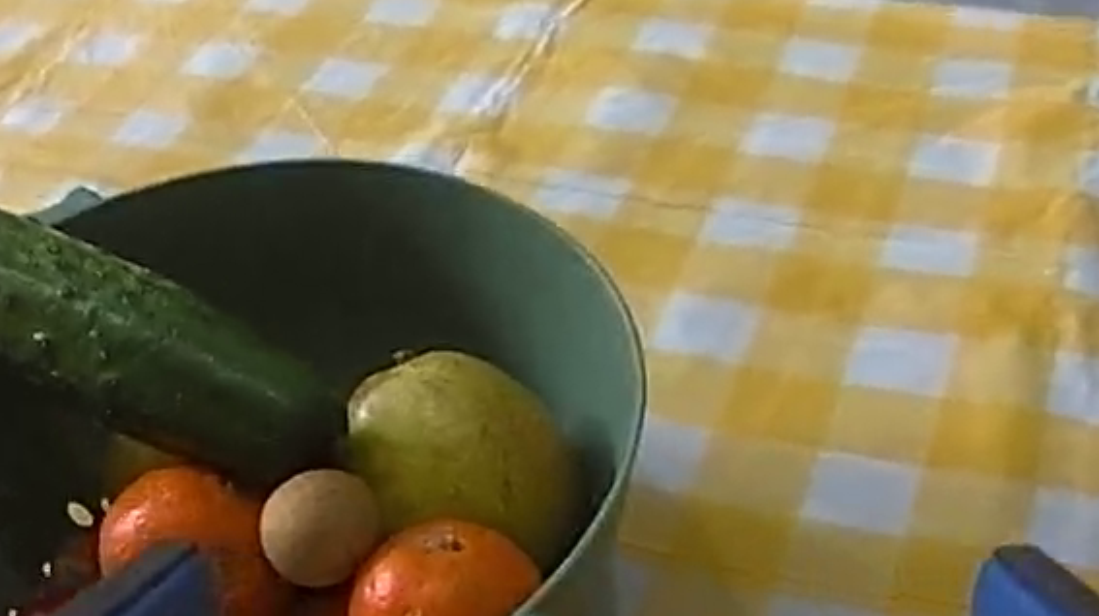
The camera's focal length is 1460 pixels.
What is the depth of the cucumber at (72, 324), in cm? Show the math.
Actual span ≈ 3.5 cm
Edge pixels: (43, 385), (108, 254)
Span in pixels = √((108 − 43)² + (385 − 254)²) = 146 px
Distance from the camera = focal length × actual span ÷ span in pixels = 1460 × 3.5 ÷ 146 = 35.0 cm
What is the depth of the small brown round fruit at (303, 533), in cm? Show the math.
Actual span ≈ 2.7 cm
Edge pixels: (261, 544), (378, 514)
Span in pixels = √((378 − 261)² + (544 − 514)²) = 121 px
Distance from the camera = focal length × actual span ÷ span in pixels = 1460 × 2.7 ÷ 121 = 32.6 cm
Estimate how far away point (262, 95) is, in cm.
59.6
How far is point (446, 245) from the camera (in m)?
0.40
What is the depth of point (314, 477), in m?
0.32
